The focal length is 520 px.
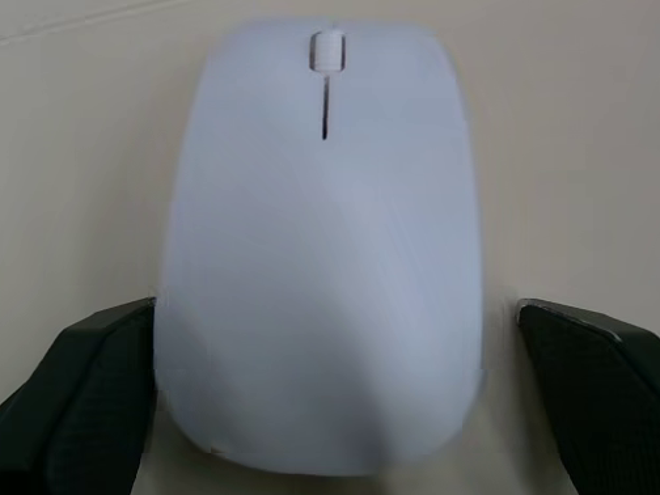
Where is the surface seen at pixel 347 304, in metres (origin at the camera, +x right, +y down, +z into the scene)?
(0.002, 0.008, 0.077)

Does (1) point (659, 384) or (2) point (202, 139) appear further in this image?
(2) point (202, 139)

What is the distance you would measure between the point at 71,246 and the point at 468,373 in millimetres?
86

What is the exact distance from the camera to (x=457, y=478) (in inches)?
3.52

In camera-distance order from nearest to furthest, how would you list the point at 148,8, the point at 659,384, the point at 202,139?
the point at 659,384 → the point at 202,139 → the point at 148,8

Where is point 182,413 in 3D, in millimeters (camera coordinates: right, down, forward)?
(-22, 25, 76)

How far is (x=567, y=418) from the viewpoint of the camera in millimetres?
81

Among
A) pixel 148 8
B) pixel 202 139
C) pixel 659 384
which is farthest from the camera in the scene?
pixel 148 8

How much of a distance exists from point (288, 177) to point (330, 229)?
0.040 feet

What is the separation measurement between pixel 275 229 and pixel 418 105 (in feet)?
0.131

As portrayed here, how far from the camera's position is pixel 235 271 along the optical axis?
78 millimetres

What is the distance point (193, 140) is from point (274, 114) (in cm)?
1.6

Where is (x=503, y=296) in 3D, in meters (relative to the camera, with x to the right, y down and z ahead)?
(0.034, 0.010, 0.104)

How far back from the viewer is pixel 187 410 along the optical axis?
0.076 metres

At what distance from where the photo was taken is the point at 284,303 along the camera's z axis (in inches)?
3.03

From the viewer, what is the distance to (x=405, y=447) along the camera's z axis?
0.074m

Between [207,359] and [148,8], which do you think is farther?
[148,8]

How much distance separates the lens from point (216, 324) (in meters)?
0.077

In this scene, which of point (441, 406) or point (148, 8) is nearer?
point (441, 406)

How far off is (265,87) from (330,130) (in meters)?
0.017

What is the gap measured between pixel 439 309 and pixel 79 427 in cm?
5.2

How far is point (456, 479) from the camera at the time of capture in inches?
3.51

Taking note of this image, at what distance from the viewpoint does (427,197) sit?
0.087m
